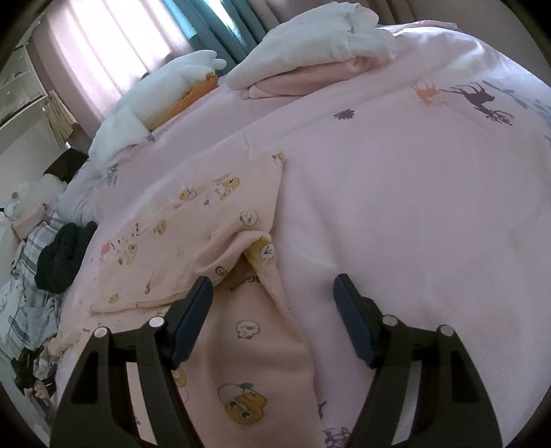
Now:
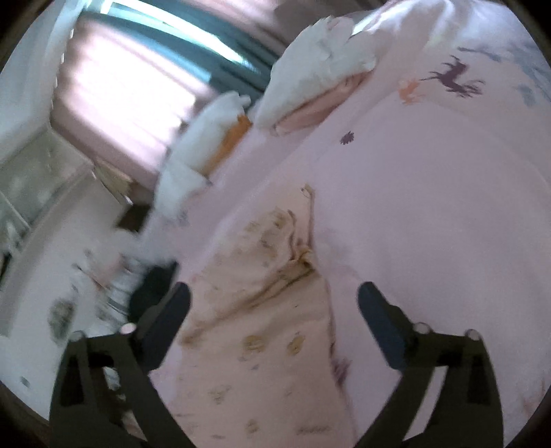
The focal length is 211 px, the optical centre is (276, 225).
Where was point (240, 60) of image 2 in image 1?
[231, 26]
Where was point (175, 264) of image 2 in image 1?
[94, 225]
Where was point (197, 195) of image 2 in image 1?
[134, 149]
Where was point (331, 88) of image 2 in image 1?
[340, 60]
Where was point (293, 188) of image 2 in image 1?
[261, 154]
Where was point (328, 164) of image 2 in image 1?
[317, 135]
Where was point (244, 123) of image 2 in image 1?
[211, 83]
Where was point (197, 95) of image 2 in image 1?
[173, 48]
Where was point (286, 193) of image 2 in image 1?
[246, 159]
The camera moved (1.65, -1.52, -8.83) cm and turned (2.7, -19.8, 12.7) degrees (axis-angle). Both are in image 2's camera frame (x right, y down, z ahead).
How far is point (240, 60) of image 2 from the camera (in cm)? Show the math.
Match in image 1: (231, 26)
Lens distortion: too large to triangulate
Depth by eye ≈ 89.1 cm
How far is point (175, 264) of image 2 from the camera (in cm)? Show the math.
Match in image 1: (94, 225)
Lens distortion: too large to triangulate
Depth by eye ≈ 79.1 cm
